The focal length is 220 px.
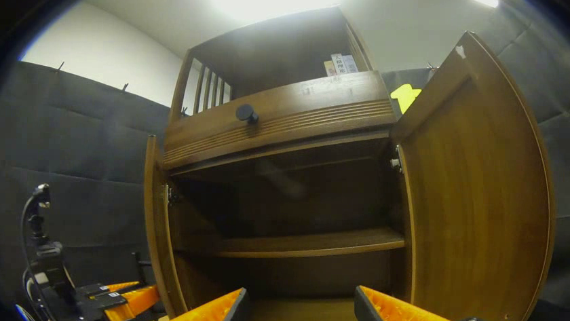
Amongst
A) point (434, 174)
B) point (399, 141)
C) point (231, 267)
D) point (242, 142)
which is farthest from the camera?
point (231, 267)

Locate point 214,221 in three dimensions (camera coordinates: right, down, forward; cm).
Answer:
(-19.8, 18.6, 56.0)

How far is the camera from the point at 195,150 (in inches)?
17.65

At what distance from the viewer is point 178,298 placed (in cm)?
32.2

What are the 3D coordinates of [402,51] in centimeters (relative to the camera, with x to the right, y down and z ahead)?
(75.8, -88.3, 114.7)

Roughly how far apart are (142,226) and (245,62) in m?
1.097

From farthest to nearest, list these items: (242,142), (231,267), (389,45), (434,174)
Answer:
(389,45)
(231,267)
(242,142)
(434,174)

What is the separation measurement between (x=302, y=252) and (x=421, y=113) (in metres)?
0.288

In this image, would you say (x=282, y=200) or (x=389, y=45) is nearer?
(x=282, y=200)

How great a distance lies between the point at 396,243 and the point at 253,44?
80.1cm

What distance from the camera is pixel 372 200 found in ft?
1.815

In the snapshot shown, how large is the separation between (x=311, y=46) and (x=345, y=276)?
0.874 m

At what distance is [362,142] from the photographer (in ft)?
1.131

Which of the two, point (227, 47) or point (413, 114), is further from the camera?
point (227, 47)

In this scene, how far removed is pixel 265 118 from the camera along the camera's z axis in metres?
0.401

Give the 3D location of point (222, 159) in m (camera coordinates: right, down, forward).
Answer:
(-0.124, -0.004, 0.419)

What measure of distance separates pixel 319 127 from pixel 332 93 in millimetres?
83

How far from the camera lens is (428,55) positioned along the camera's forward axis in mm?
1060

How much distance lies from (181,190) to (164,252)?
174 millimetres

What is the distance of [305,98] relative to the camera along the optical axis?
386mm

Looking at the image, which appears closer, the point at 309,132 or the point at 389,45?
the point at 309,132

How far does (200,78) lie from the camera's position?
72.3 centimetres

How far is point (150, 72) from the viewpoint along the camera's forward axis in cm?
145.8
